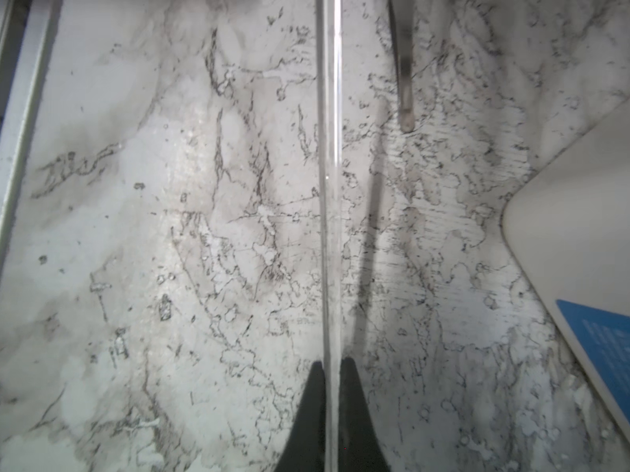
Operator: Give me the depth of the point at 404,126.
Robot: 5.6 inches
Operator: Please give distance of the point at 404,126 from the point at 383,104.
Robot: 0.7 inches
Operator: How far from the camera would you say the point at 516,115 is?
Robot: 5.9 inches
